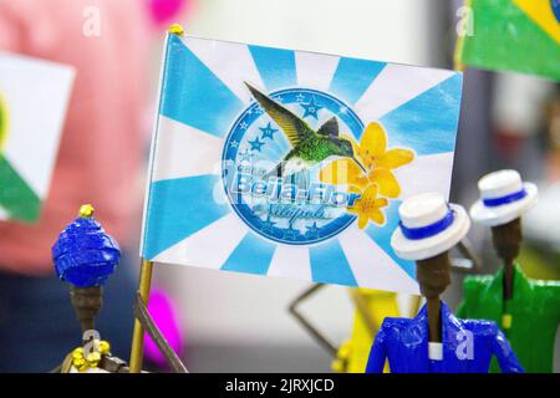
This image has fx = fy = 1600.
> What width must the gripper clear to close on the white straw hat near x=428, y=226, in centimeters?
roughly 2.7 centimeters
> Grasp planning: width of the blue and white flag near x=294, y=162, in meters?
Approximately 0.112 meters.
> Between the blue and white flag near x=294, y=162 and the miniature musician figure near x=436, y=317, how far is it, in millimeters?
Looks like 78 millimeters.
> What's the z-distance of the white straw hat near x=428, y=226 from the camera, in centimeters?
52.8 centimeters.
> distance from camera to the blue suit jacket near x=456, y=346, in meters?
It's 0.553 meters away.
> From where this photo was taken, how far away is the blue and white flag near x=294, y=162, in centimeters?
I'd say 58.1 centimeters.
